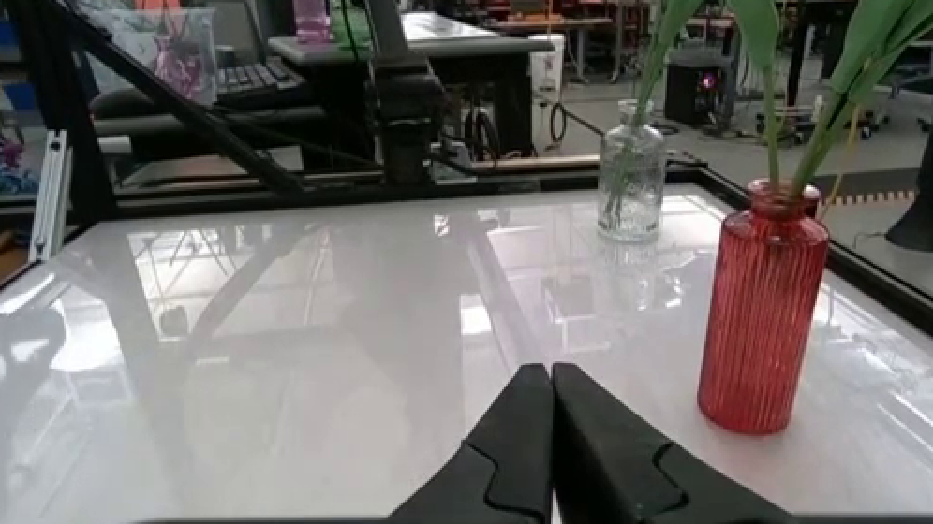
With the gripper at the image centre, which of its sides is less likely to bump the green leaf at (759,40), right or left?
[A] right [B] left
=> [B]
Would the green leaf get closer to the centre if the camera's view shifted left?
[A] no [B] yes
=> [A]
